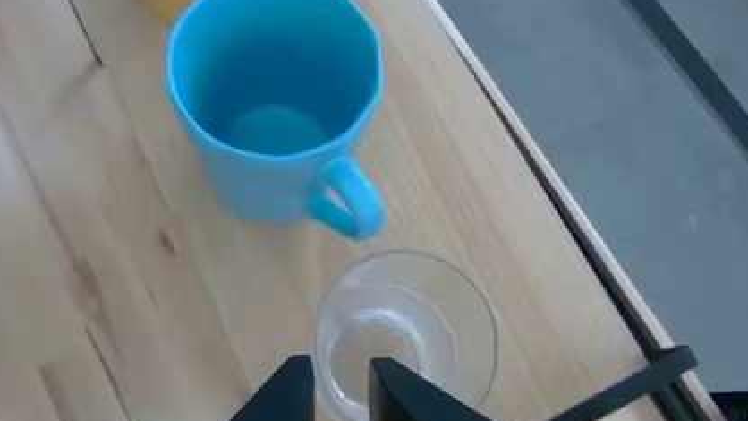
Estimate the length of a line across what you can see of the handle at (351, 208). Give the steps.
Physical span ≈ 3.1 cm
Edge pixels: (324, 181), (376, 233)
Span in pixels = sqrt((376 - 324)^2 + (233 - 181)^2) = 74 px
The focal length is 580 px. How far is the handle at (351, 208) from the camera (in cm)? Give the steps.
Depth = focal length * physical span / span in pixels = 580 * 3.1 / 74 = 24.3 cm
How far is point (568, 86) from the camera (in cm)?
137.0
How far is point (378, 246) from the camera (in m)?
0.318
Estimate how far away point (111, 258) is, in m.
0.462
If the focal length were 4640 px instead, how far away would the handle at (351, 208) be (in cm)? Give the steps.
Depth = focal length * physical span / span in pixels = 4640 * 3.1 / 74 = 194.4 cm
